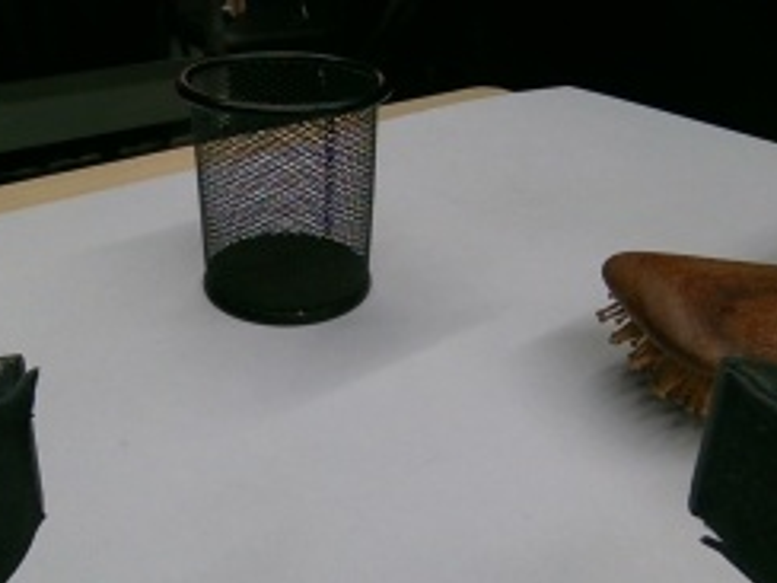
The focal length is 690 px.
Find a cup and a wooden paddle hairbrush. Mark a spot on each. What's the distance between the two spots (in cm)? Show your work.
Cup: at (253, 122), depth ≈ 25.9 cm
Wooden paddle hairbrush: at (698, 310), depth ≈ 24.0 cm
Gap across the image ≈ 17.4 cm
Depth gap = 25.9 - 24.0 = 1.9 cm
Straight-line distance = sqrt(gap across the image^2 + depth gap^2) = sqrt(17.4^2 + 1.9^2) = 17.5 cm
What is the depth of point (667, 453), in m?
0.255
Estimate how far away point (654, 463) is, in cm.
25.1
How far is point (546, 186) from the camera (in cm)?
45.9
